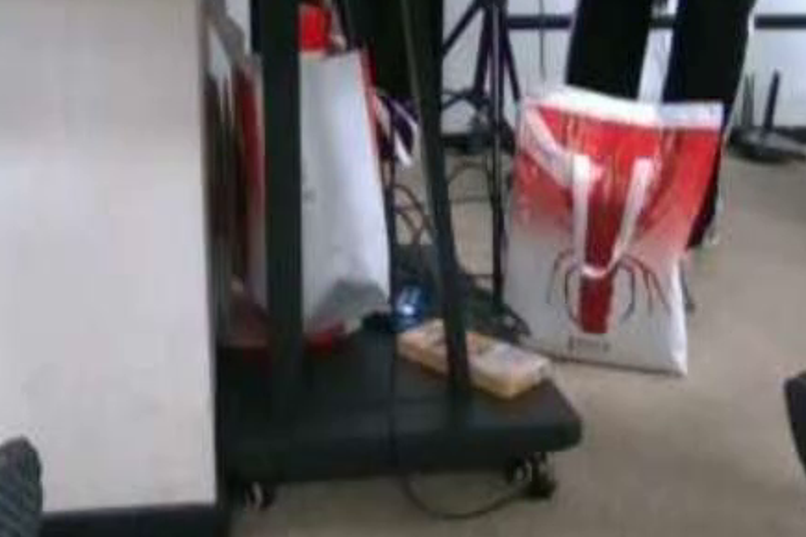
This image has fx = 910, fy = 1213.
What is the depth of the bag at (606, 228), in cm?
128.6
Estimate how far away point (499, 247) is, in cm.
148.3
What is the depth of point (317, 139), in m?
1.048
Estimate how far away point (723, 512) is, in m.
1.021
